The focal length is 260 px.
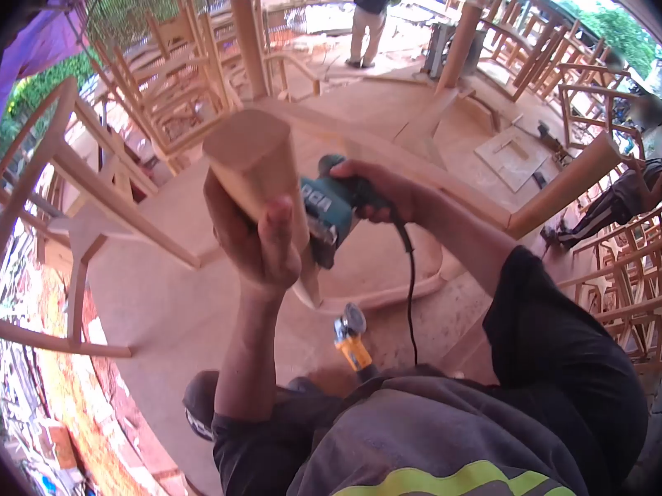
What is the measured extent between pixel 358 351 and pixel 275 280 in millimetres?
561

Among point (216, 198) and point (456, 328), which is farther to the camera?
point (456, 328)

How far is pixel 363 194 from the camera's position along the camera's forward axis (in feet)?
1.087

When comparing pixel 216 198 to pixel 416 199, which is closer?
pixel 216 198

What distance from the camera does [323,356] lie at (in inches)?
28.65

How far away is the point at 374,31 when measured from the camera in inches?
80.39

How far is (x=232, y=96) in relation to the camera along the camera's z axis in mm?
1379

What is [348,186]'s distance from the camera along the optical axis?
326mm

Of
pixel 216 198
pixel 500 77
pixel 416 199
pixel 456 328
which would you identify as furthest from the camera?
pixel 500 77

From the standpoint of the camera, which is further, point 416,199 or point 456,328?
point 456,328

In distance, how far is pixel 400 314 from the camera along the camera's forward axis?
2.556ft

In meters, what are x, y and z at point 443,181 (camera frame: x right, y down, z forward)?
(0.219, -0.129, 0.450)

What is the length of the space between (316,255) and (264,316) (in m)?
0.120

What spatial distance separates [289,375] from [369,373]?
0.241 m

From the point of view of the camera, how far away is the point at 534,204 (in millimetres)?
329

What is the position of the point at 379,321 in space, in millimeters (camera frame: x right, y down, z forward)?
(152, 232, 768)

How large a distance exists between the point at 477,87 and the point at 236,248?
1.839 m

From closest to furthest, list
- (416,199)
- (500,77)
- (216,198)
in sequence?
1. (216,198)
2. (416,199)
3. (500,77)

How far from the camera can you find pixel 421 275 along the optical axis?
2.692 ft

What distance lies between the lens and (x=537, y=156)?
1017 millimetres

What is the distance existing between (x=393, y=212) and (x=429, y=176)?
7.46 inches

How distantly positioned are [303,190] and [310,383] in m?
0.584

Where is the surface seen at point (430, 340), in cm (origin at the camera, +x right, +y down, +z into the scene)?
(32.0, 29.9, 73.9)
